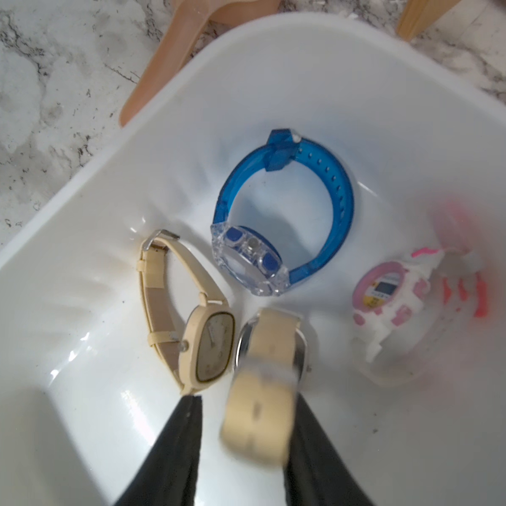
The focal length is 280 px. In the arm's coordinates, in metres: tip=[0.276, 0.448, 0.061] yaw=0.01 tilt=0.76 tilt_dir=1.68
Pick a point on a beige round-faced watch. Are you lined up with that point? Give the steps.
Beige round-faced watch: pixel (195, 353)
Going straight down, the gripper lands at: (241, 391)
Gap right in the image ≈ -0.017 m
Gap up in the image ≈ 0.017 m
Image right, in the arm's axes = (cos(yaw), sin(yaw)) = (cos(0.01), sin(0.01)) = (1.000, 0.010)
Image up, in the arm's axes = (-sin(yaw), cos(yaw)) = (-0.010, 1.000)
Move = gap right × image right + gap up × image up = -0.017 × (1.000, 0.010) + 0.017 × (-0.010, 1.000) = (-0.017, 0.017) m
Target = tip + move = (0.276, 0.448) + (-0.017, 0.017) = (0.259, 0.465) m
Length of the move = √((-0.017)² + 0.017²) = 0.024 m
Lined up (within 0.02 m)? 0.024 ≥ 0.02, so no
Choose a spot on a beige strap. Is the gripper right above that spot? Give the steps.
Beige strap: pixel (161, 338)
Going straight down, the gripper lands at: (241, 391)
Gap right in the image ≈ -0.038 m
Gap up in the image ≈ 0.022 m
Image right, in the arm's axes = (cos(yaw), sin(yaw)) = (cos(0.01), sin(0.01)) = (1.000, 0.010)
Image up, in the arm's axes = (-sin(yaw), cos(yaw)) = (-0.010, 1.000)
Move = gap right × image right + gap up × image up = -0.038 × (1.000, 0.010) + 0.022 × (-0.010, 1.000) = (-0.038, 0.022) m
Target = tip + move = (0.276, 0.448) + (-0.038, 0.022) = (0.238, 0.470) m
Length of the move = √((-0.038)² + 0.022²) = 0.044 m
Lined up (within 0.02 m)? 0.044 ≥ 0.02, so no
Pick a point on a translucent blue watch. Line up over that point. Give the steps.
Translucent blue watch: pixel (246, 254)
Going straight down, the gripper lands at: (241, 391)
Gap right in the image ≈ 0.005 m
Gap up in the image ≈ 0.054 m
Image right, in the arm's axes = (cos(yaw), sin(yaw)) = (cos(0.01), sin(0.01)) = (1.000, 0.010)
Image up, in the arm's axes = (-sin(yaw), cos(yaw)) = (-0.010, 1.000)
Move = gap right × image right + gap up × image up = 0.005 × (1.000, 0.010) + 0.054 × (-0.010, 1.000) = (0.004, 0.054) m
Target = tip + move = (0.276, 0.448) + (0.004, 0.054) = (0.280, 0.502) m
Length of the move = √(0.004² + 0.054²) = 0.054 m
Already lined up (within 0.02 m)? 0.054 ≥ 0.02, so no
